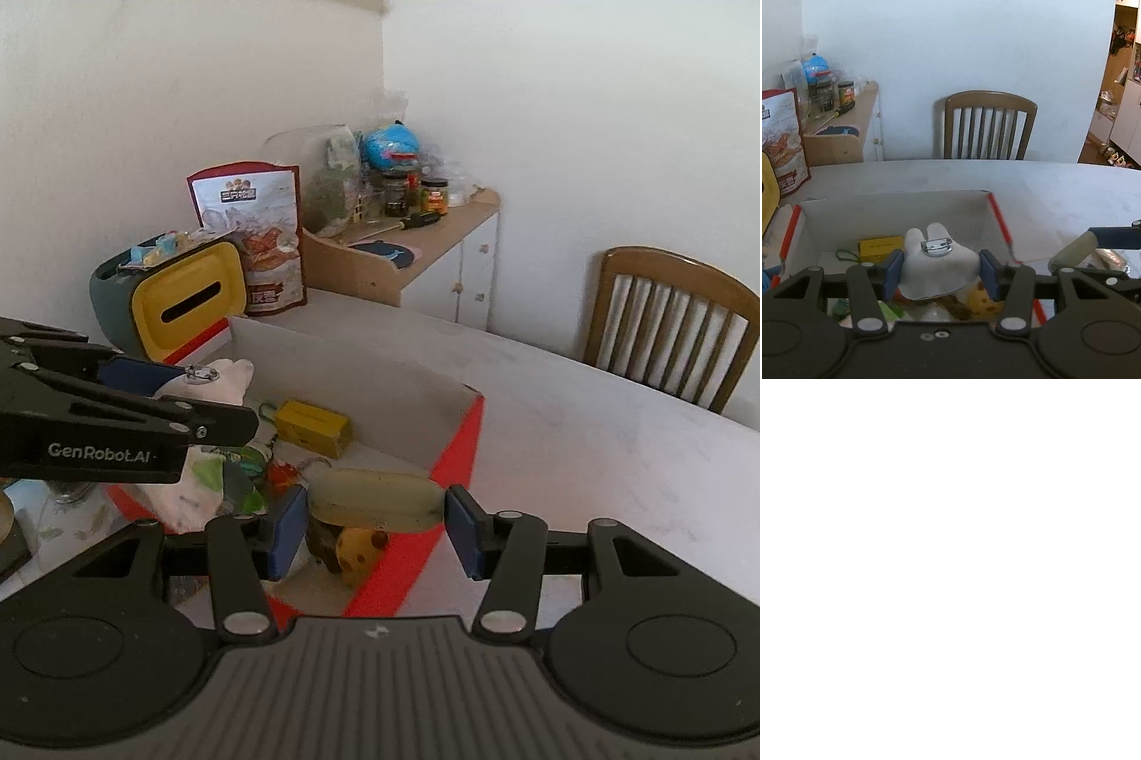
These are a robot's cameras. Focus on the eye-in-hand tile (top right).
What gripper opening do I need for the soft white plush toy at (x=939, y=262)?
Options: 24 millimetres | 44 millimetres | 144 millimetres | 79 millimetres
44 millimetres
Which of these is closer to the viewer: the open cardboard box at (x=895, y=210) or the soft white plush toy at (x=939, y=262)?
Options: the soft white plush toy | the open cardboard box
the soft white plush toy
The brown slat-backed wooden chair at (x=988, y=125) — depth?
Options: 1148 millimetres | 585 millimetres | 820 millimetres | 1609 millimetres
1148 millimetres
